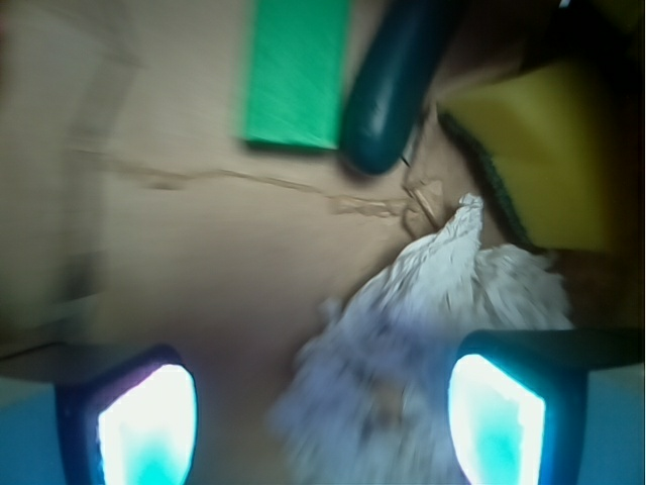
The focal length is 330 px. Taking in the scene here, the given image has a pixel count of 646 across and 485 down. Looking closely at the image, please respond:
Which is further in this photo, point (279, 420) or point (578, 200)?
point (279, 420)

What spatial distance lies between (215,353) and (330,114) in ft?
0.287

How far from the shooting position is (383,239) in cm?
11.7

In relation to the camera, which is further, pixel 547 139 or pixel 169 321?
pixel 169 321

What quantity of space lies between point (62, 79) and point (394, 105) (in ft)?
0.337

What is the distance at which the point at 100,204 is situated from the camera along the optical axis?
0.339 ft

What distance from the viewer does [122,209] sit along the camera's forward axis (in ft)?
0.343

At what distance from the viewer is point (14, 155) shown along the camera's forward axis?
97 millimetres

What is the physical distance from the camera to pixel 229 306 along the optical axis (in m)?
0.115

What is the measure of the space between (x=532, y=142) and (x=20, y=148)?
153 millimetres

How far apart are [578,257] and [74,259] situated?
0.166 meters

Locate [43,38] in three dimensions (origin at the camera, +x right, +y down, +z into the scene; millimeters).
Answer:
(-83, -66, 94)

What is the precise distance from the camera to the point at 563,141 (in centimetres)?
8.4

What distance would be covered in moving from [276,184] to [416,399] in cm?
8.5

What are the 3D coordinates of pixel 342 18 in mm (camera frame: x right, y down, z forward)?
(11, -67, 95)

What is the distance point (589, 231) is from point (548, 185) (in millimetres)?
18

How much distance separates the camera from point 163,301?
0.363 ft

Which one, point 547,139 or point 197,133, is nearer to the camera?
point 547,139

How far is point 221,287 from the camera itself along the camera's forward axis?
11.3 cm

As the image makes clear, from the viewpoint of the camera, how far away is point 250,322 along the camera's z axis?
116mm

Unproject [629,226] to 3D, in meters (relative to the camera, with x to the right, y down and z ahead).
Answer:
(0.094, -0.006, 0.088)
